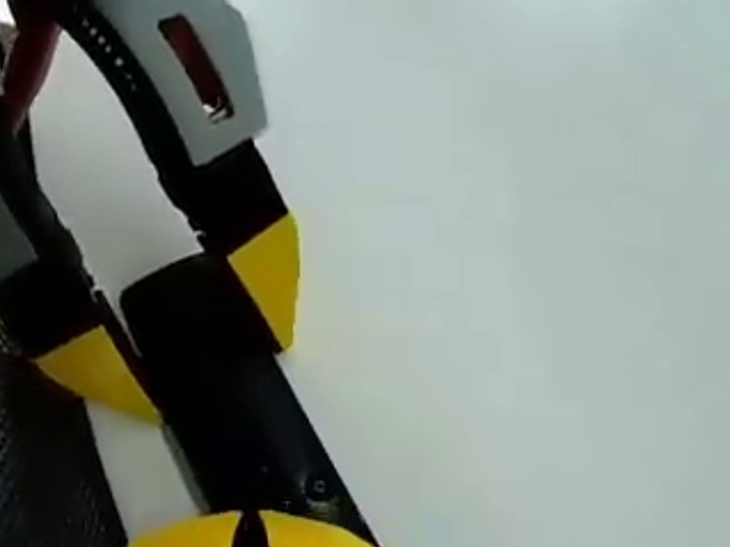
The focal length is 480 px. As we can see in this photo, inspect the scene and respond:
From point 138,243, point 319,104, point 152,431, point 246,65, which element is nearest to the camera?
point 246,65

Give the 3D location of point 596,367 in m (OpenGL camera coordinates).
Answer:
(0.092, -0.034, -0.171)

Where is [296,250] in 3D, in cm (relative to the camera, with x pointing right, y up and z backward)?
(-2.0, 0.7, -14.1)

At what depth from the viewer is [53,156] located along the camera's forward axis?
0.588 ft

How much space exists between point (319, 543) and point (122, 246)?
13.0 cm

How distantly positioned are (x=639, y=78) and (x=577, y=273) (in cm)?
17.9

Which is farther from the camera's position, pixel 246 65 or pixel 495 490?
pixel 495 490

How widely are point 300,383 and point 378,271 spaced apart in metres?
0.05

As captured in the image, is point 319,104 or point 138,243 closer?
point 138,243

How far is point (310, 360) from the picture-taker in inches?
6.21

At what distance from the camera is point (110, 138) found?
0.614 ft

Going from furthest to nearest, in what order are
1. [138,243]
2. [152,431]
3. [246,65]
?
[138,243] → [152,431] → [246,65]

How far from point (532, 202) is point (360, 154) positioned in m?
0.08

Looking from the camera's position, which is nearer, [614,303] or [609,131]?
[614,303]

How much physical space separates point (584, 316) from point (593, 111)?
12.7 cm

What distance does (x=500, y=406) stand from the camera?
0.16 meters

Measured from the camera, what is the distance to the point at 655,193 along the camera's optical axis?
0.22 meters

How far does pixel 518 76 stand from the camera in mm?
240

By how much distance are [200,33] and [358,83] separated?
137 millimetres

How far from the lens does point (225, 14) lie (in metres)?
0.09

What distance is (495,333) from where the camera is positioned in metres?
0.17

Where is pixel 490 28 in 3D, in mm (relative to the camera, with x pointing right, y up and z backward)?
(83, 145, -258)

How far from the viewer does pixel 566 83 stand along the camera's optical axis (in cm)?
24.5
